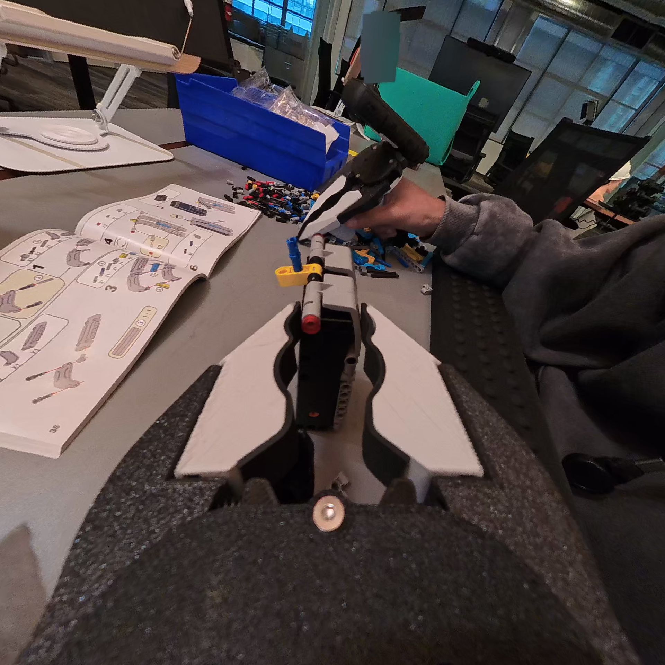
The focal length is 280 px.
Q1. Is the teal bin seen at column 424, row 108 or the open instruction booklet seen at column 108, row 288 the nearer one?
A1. the open instruction booklet

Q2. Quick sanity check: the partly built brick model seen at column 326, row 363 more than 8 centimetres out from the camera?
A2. yes

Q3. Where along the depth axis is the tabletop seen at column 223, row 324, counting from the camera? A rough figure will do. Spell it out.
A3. twenty-five centimetres

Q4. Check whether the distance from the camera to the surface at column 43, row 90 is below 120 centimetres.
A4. no

